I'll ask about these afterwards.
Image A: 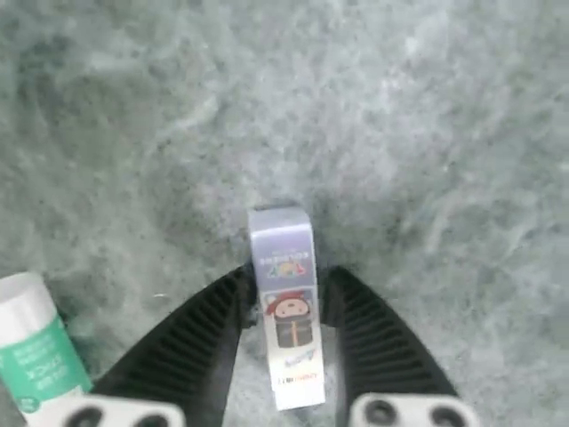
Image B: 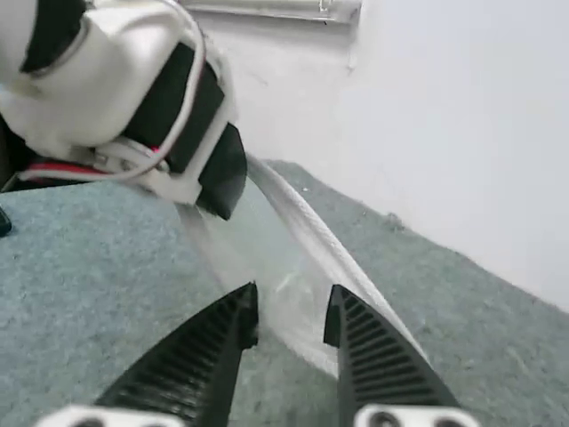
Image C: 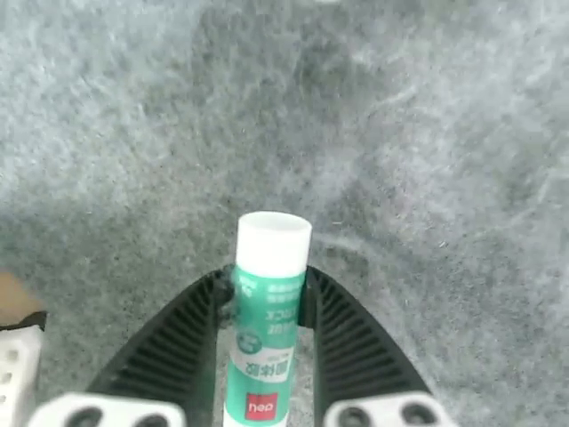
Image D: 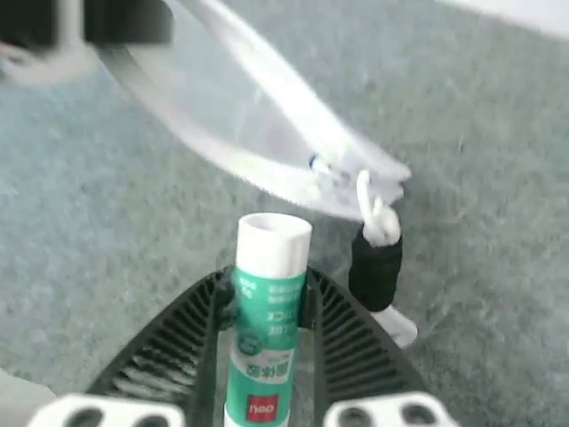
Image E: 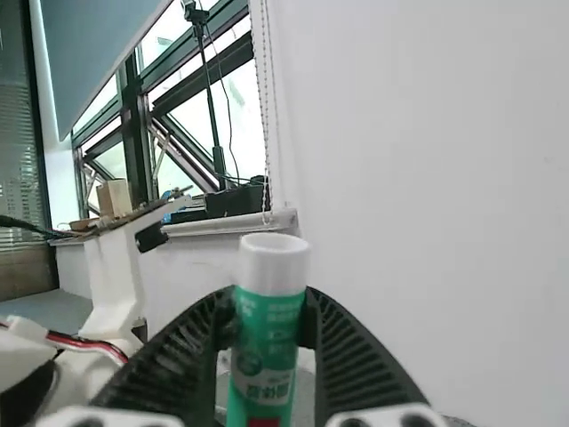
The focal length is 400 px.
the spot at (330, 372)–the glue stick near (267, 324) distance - 2.9 centimeters
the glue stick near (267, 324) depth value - 11.4 centimeters
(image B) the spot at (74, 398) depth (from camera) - 24.6 centimeters
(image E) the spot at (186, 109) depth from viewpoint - 116.6 centimeters
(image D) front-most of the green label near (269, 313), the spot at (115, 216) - The green label near (269, 313)
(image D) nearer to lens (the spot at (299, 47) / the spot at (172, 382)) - The spot at (172, 382)
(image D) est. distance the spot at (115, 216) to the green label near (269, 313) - 24.6 centimeters
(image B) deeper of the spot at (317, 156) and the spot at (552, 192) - The spot at (317, 156)
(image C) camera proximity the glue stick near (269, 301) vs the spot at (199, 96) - The glue stick near (269, 301)
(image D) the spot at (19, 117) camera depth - 40.5 centimeters
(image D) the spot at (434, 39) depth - 41.0 centimeters
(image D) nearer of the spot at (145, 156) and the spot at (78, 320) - The spot at (78, 320)
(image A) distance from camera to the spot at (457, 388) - 13.7 centimeters
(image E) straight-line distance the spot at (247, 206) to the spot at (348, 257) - 27.7 centimeters
